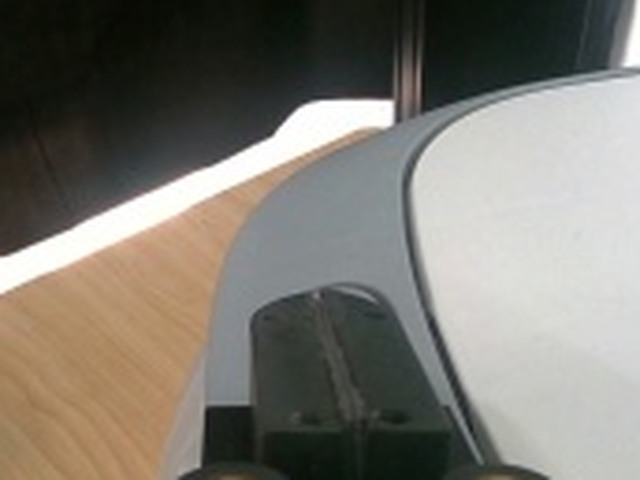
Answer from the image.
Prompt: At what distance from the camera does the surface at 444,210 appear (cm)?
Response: Roughly 15.8cm.

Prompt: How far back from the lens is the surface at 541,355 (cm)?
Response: About 12.4cm from the camera.

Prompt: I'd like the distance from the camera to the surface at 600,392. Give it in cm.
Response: The depth is 11.8cm.

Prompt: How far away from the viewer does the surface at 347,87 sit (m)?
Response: 1.758m or so.

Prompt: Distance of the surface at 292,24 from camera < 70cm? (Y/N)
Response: N.

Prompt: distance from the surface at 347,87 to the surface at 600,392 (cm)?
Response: Roughly 167.6cm in a straight line.

